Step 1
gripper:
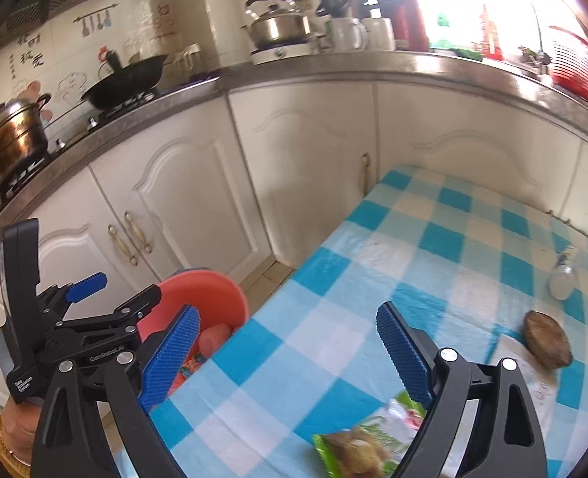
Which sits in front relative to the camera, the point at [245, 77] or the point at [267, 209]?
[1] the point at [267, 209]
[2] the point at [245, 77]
[2]
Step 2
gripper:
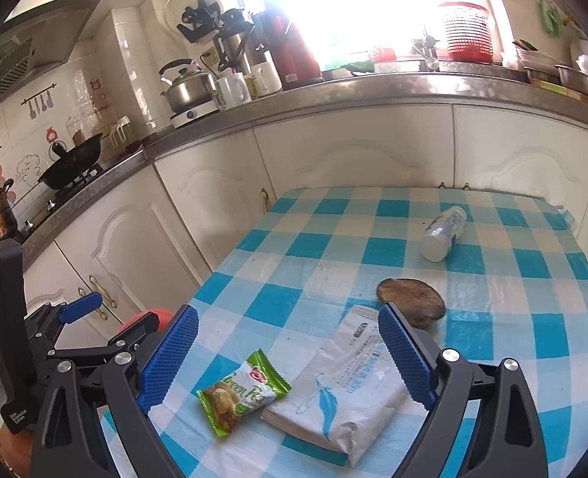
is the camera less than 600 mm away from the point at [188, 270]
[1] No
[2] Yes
[1]
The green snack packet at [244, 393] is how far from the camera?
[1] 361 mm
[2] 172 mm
[2]
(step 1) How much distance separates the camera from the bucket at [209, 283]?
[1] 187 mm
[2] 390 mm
[2]
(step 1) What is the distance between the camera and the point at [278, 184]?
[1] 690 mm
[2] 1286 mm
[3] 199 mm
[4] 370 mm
[1]
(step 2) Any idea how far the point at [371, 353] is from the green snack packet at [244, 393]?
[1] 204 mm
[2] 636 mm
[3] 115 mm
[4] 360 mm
[3]
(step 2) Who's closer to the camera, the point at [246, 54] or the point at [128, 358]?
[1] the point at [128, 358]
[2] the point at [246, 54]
[1]
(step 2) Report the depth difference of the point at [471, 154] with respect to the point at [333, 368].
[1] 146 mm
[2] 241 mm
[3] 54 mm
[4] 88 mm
[1]
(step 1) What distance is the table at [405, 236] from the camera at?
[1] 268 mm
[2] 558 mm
[1]
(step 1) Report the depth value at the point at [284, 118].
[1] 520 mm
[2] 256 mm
[1]
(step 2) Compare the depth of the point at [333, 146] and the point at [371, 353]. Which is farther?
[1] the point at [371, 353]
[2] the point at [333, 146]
[2]
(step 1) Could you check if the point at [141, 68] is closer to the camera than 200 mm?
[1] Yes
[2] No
[2]
